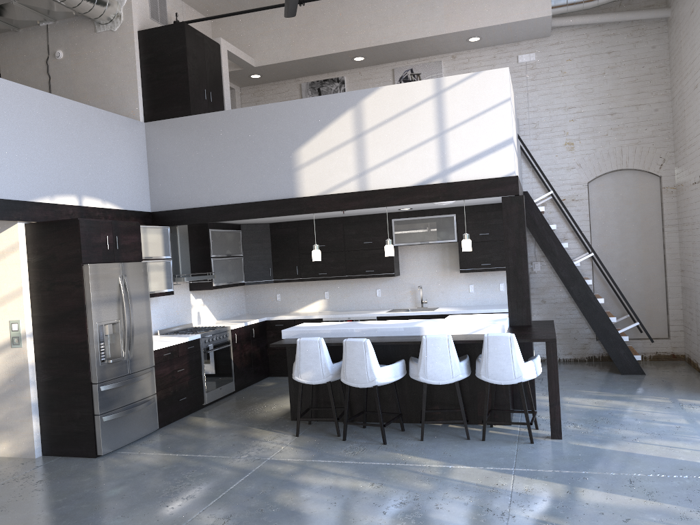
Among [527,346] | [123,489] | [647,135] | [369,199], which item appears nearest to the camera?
[123,489]

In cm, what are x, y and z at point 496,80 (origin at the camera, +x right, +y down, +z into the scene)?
(149, -195, 617)

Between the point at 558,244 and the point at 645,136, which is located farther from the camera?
the point at 645,136

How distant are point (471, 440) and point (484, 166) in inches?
108

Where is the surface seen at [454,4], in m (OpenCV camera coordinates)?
(1.40, -3.59, 8.13)

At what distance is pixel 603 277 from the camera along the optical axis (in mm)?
8535

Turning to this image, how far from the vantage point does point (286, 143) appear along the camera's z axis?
272 inches

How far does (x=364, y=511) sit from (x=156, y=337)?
4029mm

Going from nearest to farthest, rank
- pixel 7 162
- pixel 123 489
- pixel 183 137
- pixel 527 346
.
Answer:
pixel 123 489 → pixel 7 162 → pixel 527 346 → pixel 183 137

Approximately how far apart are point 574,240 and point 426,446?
458 centimetres

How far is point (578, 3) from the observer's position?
25.9 ft

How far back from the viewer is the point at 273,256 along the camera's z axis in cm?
918

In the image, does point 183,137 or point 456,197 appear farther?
point 183,137

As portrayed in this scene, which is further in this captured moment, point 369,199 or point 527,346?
point 369,199

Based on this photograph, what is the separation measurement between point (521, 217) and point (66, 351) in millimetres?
4562

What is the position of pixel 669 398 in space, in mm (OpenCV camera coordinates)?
(3329, 1316, 6314)

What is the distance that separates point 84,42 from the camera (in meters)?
7.65

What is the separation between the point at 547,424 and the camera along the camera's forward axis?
5.65 m

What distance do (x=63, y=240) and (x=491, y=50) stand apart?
21.0ft

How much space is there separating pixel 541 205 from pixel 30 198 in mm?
6479

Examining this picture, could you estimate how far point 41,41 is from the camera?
7.85 metres

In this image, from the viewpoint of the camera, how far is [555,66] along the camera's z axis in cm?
855

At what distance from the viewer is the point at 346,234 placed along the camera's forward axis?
8819mm
